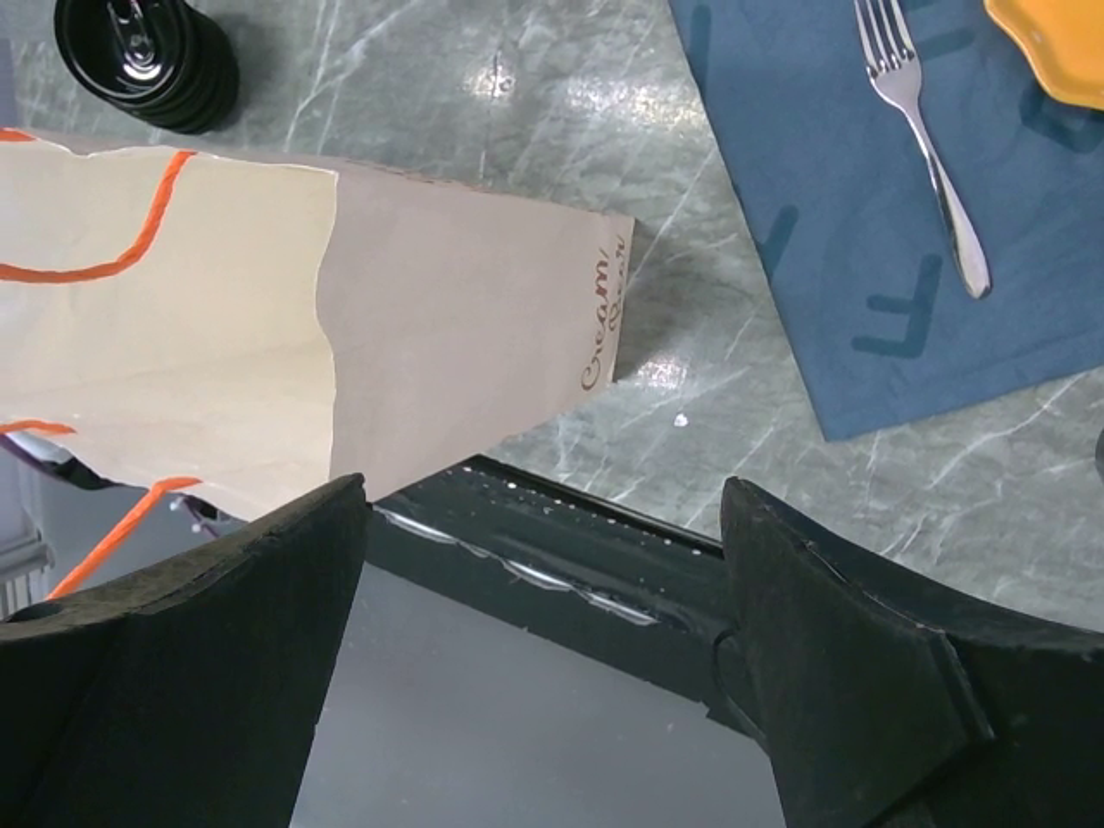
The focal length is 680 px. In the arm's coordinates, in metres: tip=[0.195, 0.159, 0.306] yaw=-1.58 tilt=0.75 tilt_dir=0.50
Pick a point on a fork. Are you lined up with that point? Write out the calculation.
Fork: pixel (894, 73)
Where the gripper would land, going straight down: (763, 337)
Gap right in the picture: about 0.059 m
Gap up in the picture: about 0.142 m
Picture right, in the arm's axes = (cos(yaw), sin(yaw)) = (cos(-1.58), sin(-1.58)) = (-0.009, -1.000)
Picture up, in the arm's axes = (-sin(yaw), cos(yaw)) = (1.000, -0.009)
Move = gap right * picture right + gap up * picture up = 0.059 * (-0.009, -1.000) + 0.142 * (1.000, -0.009) = (0.141, -0.060) m
New position = tip + move = (0.195, 0.159) + (0.141, -0.060) = (0.336, 0.099) m
Distance to move = sqrt(0.141^2 + (-0.060)^2) = 0.153 m
Lined up (within 0.02 m)? 0.153 >= 0.02, so no
